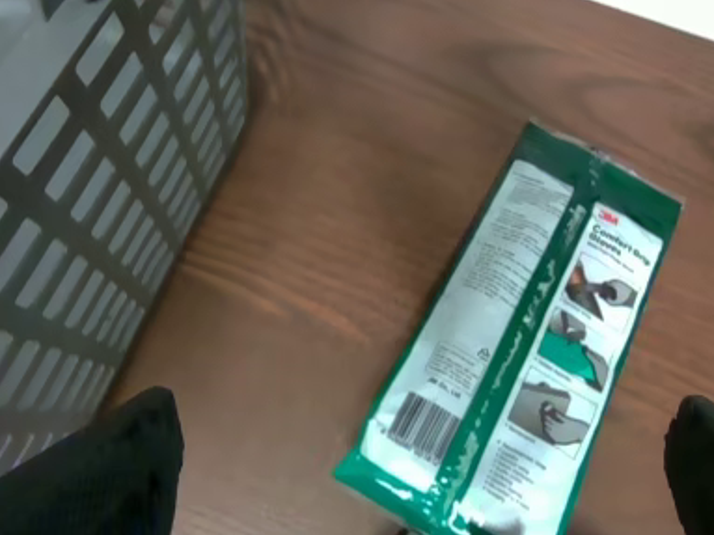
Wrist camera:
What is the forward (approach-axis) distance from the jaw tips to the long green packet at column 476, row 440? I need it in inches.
About 7.8in
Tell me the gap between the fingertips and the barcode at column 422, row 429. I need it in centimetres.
About 28.4cm
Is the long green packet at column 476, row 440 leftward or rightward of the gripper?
Right
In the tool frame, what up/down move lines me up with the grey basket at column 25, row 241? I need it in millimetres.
Down 24mm
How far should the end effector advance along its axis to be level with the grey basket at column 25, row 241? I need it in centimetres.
About 10.5cm
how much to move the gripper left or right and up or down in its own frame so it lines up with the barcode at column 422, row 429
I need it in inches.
Left 0.2in and down 8.0in
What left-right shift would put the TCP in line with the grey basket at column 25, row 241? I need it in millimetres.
Left 134mm
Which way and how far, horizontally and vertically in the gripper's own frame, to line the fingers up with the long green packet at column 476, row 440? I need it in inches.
Right 1.1in and down 8.3in
